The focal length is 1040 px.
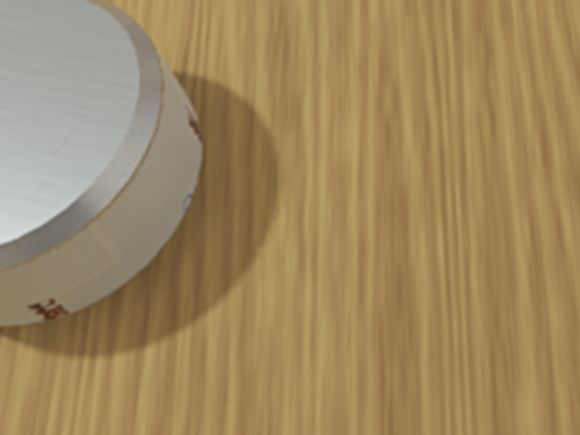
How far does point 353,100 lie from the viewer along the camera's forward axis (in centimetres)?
27.8

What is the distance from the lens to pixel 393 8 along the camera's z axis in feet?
0.95

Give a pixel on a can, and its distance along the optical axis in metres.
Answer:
(23, 159), 0.252 metres

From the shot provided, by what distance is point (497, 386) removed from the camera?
22.7cm

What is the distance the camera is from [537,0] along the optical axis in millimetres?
277

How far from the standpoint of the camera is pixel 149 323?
26.1 centimetres

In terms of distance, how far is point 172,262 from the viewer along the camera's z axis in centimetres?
26.8

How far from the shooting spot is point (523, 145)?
0.838 ft
